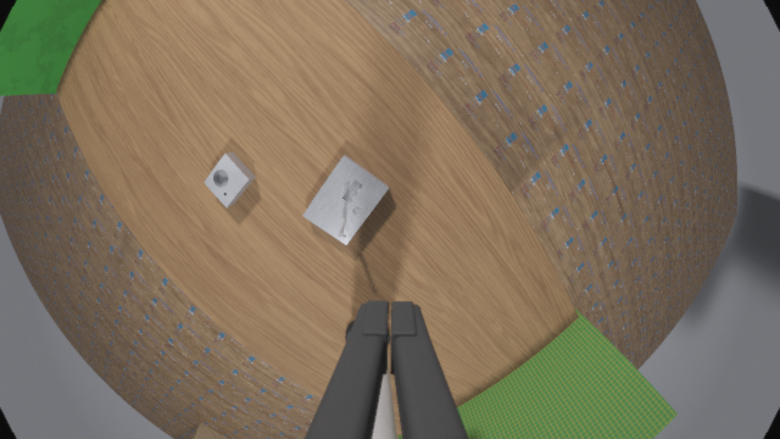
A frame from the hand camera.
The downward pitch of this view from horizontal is 72°.
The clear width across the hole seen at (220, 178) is 0.03 m.
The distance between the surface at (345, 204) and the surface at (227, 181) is 0.21 m.
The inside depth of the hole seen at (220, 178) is 0.02 m.
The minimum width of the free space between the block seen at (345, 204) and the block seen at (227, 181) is 0.10 m.
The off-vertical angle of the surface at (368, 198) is 90°.
